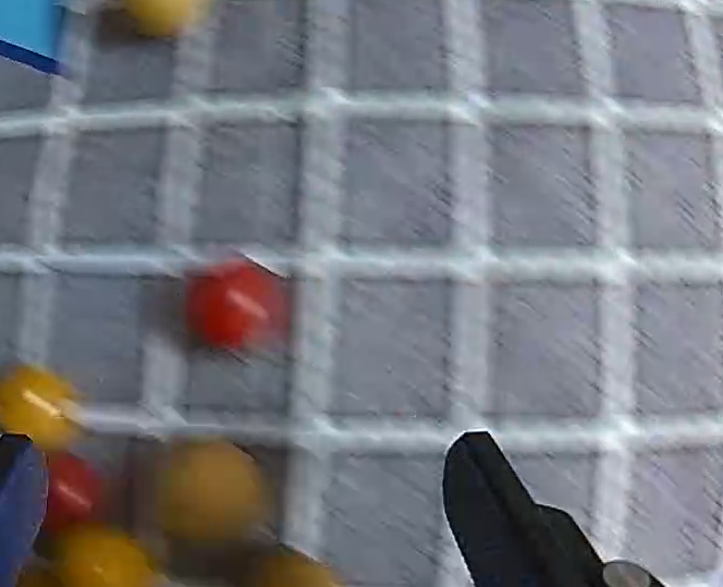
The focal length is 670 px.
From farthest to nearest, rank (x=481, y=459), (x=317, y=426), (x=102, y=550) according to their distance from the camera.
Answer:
(x=317, y=426)
(x=102, y=550)
(x=481, y=459)

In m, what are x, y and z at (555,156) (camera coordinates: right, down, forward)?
(0.054, -0.036, 0.175)

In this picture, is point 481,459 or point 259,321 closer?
point 481,459

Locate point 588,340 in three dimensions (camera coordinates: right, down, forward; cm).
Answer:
(5.9, 1.2, 16.6)

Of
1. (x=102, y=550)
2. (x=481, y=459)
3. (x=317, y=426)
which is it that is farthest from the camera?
(x=317, y=426)

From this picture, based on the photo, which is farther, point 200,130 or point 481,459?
point 200,130

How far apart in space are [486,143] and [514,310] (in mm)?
45

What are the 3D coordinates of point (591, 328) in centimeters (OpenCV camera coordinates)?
(6.0, 0.9, 16.7)

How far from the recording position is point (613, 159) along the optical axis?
174mm

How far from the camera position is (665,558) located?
0.156 metres

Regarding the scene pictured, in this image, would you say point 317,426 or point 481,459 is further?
point 317,426

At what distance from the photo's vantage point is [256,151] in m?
0.176

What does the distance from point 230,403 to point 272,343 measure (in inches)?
0.73

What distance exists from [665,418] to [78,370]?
15.7 cm

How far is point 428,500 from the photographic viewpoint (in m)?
0.160

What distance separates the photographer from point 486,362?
166mm

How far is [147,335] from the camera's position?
0.168m

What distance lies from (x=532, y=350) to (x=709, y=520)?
0.232 ft

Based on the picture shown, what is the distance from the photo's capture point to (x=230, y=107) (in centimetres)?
17.9

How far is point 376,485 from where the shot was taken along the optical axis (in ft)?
0.529

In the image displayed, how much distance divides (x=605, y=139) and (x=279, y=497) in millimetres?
129

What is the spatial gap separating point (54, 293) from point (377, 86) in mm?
106

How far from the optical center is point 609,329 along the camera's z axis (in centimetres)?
16.7
